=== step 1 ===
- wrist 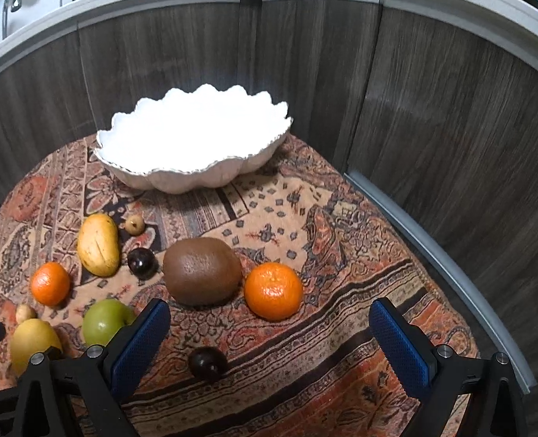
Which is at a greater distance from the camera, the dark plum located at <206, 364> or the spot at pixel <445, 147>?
The spot at pixel <445, 147>.
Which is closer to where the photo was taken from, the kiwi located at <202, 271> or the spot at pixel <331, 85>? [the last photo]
The kiwi located at <202, 271>.
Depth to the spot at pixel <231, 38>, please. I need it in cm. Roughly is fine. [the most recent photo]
50 cm.
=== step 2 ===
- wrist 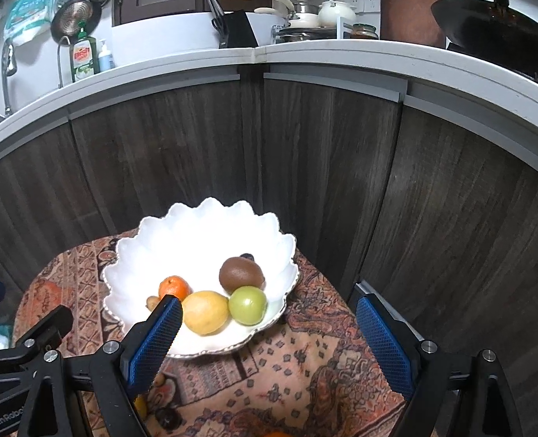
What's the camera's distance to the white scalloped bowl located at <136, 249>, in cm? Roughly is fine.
36 cm.
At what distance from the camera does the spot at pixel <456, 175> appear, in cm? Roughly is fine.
21 cm.
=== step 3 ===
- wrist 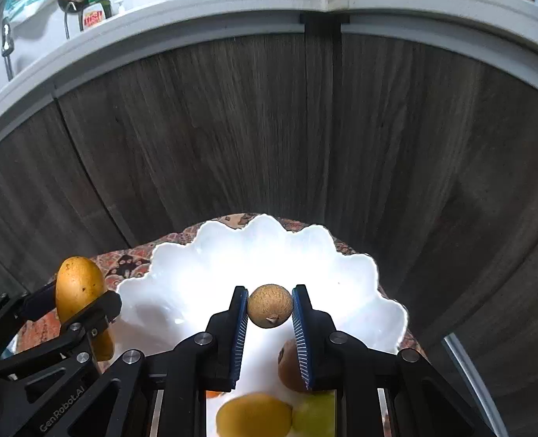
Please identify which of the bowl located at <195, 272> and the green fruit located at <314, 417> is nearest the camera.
The green fruit.
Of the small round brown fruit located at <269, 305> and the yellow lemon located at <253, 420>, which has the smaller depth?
The small round brown fruit.
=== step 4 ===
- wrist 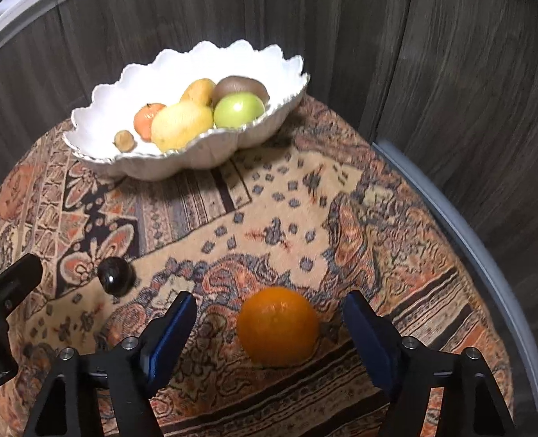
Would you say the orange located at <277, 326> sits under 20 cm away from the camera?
Yes.
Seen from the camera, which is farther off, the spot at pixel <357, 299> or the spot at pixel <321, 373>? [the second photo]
The spot at pixel <357, 299>.
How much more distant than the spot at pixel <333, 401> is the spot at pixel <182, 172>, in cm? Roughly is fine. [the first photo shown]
8 cm.
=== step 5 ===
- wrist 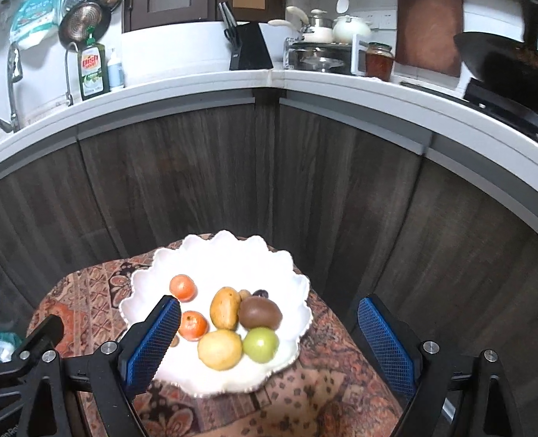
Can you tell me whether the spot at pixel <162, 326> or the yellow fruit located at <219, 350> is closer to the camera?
The spot at pixel <162, 326>.
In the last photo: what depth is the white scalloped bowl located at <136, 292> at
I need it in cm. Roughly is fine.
33 cm.
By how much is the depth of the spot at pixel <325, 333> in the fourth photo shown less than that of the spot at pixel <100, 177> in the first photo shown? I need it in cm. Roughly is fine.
17 cm.
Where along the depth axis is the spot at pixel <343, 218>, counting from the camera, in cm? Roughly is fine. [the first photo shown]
27 cm.
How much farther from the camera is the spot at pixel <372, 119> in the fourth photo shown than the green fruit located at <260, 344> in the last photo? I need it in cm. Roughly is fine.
5 cm.
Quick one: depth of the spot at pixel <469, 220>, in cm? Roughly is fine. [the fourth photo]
24 cm.
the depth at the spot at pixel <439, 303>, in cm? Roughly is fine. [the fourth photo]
14 cm.
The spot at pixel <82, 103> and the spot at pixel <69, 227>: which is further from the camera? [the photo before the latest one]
The spot at pixel <82, 103>.
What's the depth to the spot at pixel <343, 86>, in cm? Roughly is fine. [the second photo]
31 cm.
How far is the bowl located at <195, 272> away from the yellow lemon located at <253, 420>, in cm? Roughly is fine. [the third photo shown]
17 cm.
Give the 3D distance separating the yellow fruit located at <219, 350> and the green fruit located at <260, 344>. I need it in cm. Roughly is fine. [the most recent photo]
5 cm.
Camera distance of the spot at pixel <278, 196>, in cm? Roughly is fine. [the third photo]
50 cm.
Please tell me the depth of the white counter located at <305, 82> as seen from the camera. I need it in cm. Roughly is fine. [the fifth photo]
38 cm.
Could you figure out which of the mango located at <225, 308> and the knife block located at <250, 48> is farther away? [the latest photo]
The knife block.
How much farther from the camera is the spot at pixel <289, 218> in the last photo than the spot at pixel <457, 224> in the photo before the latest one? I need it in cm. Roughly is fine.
35 cm.
